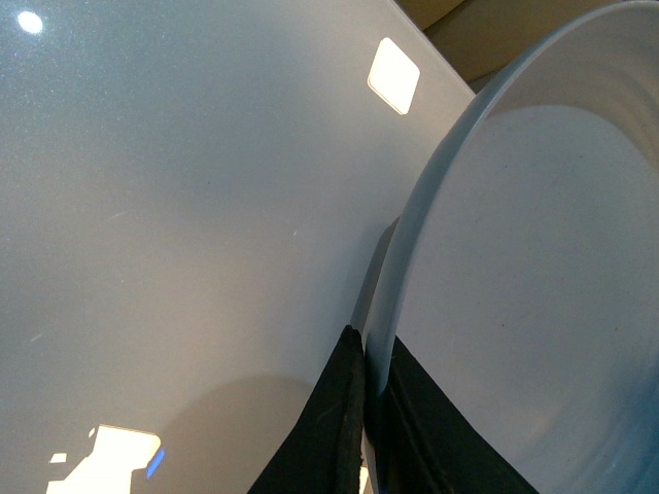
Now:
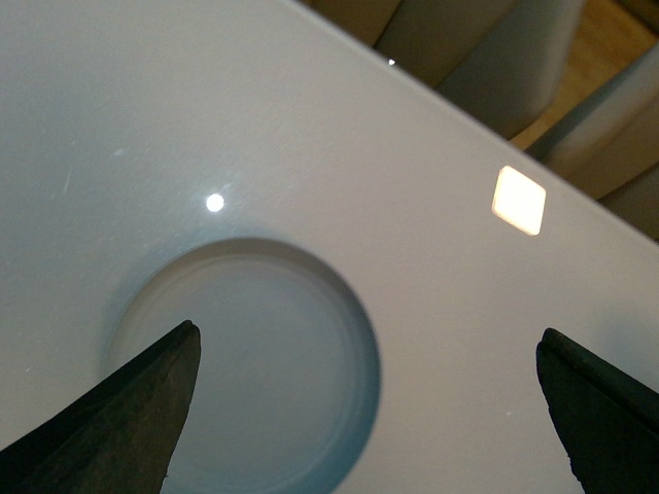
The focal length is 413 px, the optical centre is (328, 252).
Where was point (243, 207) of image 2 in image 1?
out of view
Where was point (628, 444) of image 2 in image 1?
on the gripper
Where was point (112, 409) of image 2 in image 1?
on the gripper
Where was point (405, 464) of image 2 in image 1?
[79, 228]
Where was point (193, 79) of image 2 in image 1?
out of view
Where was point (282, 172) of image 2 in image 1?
out of view
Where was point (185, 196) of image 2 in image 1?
out of view
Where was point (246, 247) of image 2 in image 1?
out of view
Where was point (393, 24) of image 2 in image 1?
out of view
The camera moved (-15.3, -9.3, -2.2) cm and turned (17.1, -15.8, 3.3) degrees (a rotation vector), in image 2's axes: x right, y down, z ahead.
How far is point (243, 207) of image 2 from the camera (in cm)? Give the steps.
In image 1: out of view, so can't triangulate
Depth ≈ 36.1 cm
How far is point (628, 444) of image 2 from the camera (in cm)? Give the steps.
In image 1: it moves with the camera, so can't triangulate
Depth ≈ 7.3 cm
